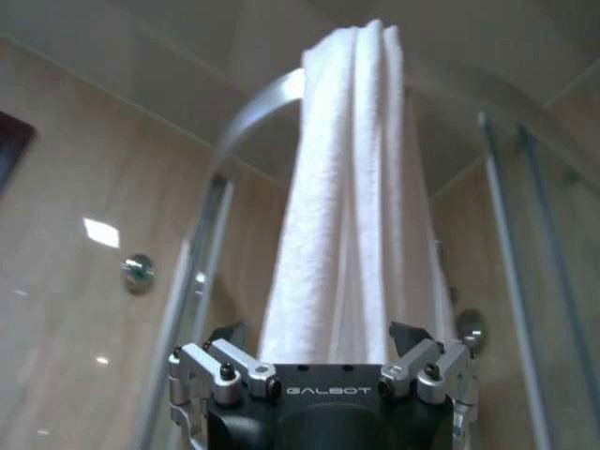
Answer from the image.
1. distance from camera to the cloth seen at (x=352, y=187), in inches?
13.7 inches.
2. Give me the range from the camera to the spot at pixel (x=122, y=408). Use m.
0.829 meters.
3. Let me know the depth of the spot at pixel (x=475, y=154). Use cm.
109.3 centimeters.
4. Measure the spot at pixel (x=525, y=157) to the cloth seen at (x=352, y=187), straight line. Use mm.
385 millimeters.
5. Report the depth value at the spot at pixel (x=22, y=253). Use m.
0.872 meters.
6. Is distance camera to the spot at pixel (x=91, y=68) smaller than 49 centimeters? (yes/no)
No.
